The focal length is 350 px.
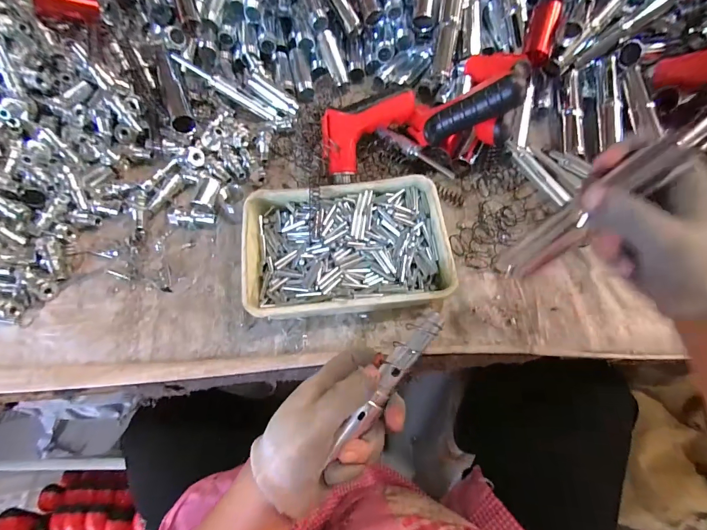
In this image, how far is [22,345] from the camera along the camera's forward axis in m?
0.349

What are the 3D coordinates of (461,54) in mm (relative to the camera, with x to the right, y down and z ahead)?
(138, -269, 452)

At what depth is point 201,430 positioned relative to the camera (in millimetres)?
518

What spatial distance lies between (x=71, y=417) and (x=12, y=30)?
800mm

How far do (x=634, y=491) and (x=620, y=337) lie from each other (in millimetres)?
320

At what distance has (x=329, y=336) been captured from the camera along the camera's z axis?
0.346m

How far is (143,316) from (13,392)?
0.396ft

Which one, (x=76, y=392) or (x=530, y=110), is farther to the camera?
(x=530, y=110)

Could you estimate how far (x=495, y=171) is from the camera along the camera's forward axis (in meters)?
0.420

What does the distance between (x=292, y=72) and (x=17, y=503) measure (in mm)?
867

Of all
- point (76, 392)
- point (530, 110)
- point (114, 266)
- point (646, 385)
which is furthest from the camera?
point (646, 385)

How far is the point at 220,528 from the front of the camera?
241 millimetres

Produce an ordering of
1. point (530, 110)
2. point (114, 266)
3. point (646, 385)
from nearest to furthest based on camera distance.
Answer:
point (114, 266) → point (530, 110) → point (646, 385)

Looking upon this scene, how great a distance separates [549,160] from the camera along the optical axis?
0.413 m

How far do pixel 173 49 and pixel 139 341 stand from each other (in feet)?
1.239

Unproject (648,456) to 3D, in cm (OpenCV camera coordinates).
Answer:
(39.8, 25.8, 47.8)

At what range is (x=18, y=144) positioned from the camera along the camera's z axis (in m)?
0.405

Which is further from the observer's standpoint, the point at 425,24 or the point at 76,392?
the point at 425,24

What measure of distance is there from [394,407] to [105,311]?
30.6cm

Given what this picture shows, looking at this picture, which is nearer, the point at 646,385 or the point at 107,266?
the point at 107,266

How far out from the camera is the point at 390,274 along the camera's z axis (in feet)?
1.155

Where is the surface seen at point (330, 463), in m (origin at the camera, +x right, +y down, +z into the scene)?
(-0.016, 0.140, 0.250)

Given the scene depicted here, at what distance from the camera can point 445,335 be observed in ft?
1.126
